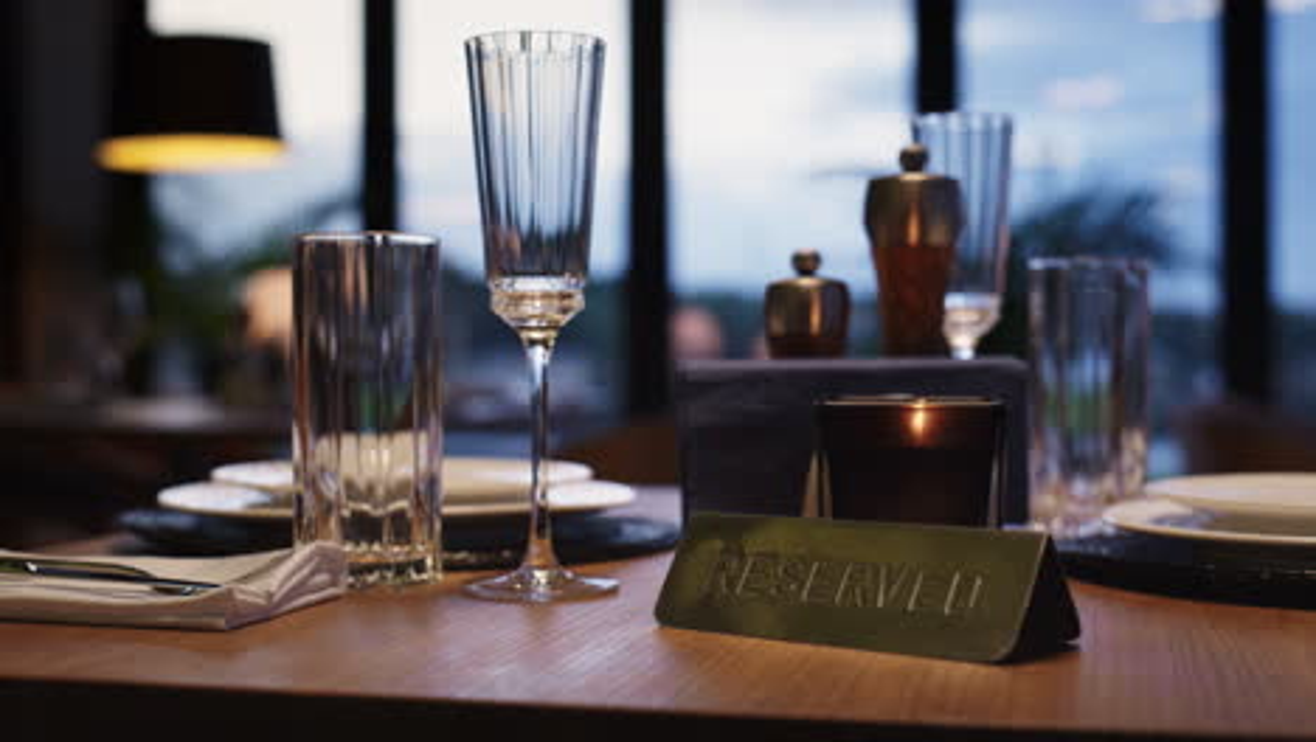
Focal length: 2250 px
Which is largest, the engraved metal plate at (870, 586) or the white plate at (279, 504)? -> The white plate, I'd say.
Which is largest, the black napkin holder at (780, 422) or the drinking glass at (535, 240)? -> The drinking glass, I'd say.
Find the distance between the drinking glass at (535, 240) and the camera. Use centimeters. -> 91.7 cm from the camera.
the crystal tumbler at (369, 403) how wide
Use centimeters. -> Just about 6.2 cm.
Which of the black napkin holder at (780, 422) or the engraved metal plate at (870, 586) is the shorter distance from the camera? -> The nearer one is the engraved metal plate.
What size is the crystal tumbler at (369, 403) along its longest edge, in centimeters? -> About 14.7 cm, I think.
